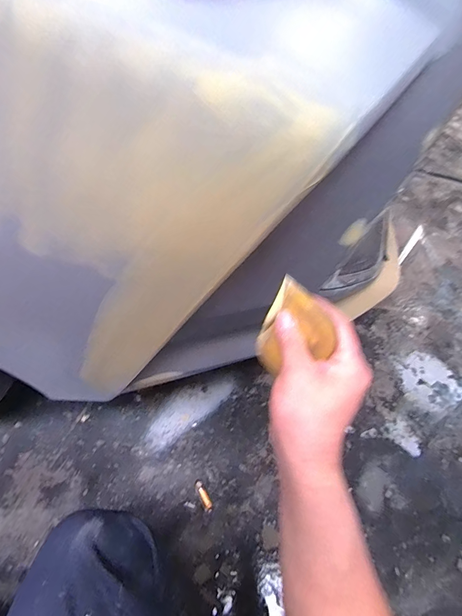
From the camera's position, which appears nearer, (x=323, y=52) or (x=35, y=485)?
(x=323, y=52)

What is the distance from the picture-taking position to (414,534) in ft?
2.051

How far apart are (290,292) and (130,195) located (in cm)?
14.8

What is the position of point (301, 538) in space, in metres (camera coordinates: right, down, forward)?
(0.053, 0.173, 0.270)

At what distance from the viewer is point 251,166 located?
220 mm

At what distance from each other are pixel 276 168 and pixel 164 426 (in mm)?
590

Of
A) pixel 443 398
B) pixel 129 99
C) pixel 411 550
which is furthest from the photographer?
pixel 443 398

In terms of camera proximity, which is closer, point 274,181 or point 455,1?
point 274,181

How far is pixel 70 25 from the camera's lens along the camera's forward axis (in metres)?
0.157

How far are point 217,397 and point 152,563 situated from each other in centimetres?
36.5

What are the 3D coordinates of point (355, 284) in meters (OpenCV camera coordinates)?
(0.184, -0.036, 0.532)

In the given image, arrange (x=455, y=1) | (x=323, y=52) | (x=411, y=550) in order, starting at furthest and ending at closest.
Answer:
(x=411, y=550)
(x=455, y=1)
(x=323, y=52)

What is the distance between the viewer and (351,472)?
26.50 inches

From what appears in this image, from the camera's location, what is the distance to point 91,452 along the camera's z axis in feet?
2.157

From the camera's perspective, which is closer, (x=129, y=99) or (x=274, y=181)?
(x=129, y=99)

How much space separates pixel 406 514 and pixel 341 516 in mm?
491

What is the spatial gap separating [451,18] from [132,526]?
58.5 cm

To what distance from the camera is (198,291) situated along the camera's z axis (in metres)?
0.308

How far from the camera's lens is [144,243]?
246 mm

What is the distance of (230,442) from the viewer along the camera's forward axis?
688 mm

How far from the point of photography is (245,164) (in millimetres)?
217

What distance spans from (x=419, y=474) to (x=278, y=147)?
694 millimetres

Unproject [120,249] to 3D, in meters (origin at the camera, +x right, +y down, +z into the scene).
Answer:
(-0.077, -0.041, 0.244)
